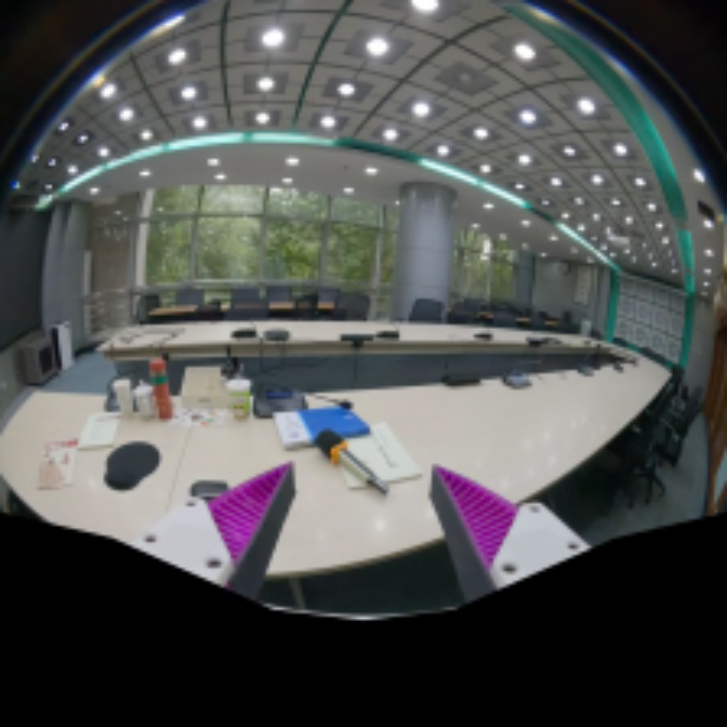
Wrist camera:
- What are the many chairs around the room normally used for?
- Sitting on
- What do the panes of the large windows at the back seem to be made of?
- They seem to be made of clear glass.
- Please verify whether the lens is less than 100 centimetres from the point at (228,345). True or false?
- false
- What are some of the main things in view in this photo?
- A meeting room with tables, chairs, large windows, a round column, ceiling lights, and various items on the nearest table.
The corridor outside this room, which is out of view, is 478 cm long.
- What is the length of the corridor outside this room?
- The corridor is 478 cm long.
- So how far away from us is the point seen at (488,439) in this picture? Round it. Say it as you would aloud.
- ninety-five centimetres
